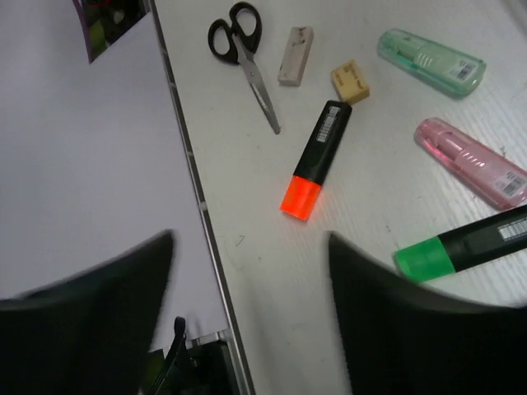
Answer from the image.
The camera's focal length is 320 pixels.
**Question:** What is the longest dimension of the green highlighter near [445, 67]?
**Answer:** 9 cm

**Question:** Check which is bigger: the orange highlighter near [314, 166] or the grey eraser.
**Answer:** the orange highlighter

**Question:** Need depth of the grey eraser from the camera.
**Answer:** 30 cm

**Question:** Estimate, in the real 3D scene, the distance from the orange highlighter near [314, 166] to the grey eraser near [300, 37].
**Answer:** 13 cm

